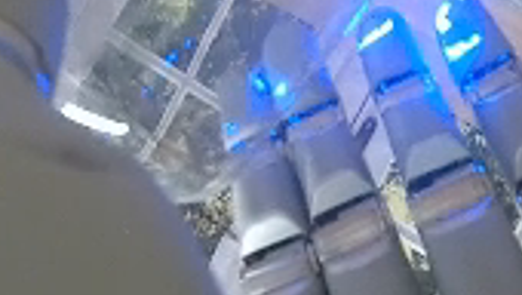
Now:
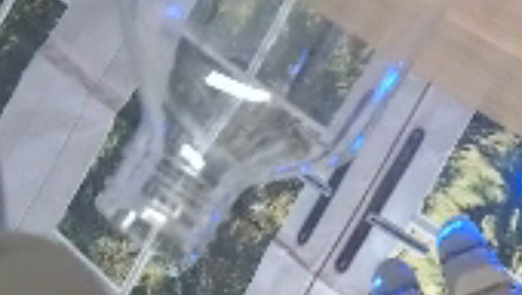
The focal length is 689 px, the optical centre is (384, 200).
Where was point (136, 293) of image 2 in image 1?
hidden
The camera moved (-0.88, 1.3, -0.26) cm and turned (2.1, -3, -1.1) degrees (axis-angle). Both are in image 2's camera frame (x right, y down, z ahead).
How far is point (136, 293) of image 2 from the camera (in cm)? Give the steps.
In image 1: hidden, so can't triangulate
Depth ≈ 62.1 cm
